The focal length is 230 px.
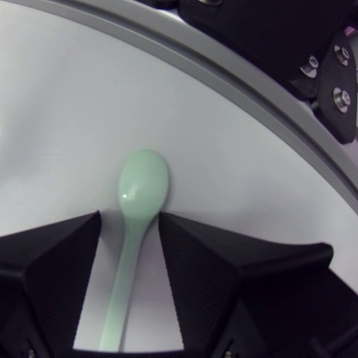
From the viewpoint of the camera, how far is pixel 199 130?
0.125m

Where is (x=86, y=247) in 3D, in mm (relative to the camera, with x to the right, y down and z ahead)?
(-38, 30, 87)

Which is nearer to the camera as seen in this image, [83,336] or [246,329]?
[246,329]

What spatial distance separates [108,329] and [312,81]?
0.176 meters

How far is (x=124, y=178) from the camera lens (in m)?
0.112

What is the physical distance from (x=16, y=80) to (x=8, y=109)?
0.020 m

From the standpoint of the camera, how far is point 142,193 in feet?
0.365

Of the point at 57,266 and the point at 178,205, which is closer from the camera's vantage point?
the point at 57,266

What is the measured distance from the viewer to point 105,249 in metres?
0.111

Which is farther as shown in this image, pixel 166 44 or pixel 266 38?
pixel 166 44

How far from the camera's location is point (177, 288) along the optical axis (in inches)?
3.56

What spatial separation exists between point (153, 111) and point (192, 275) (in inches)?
3.39

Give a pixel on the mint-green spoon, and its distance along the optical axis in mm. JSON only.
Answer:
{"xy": [141, 189], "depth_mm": 111}

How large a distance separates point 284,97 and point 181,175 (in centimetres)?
6.9

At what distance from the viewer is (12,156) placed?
0.326 ft

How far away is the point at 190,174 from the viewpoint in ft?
0.403

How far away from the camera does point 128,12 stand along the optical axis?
0.297ft

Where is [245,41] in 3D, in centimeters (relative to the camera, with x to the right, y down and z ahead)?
(3.2, -5.8, 8.3)
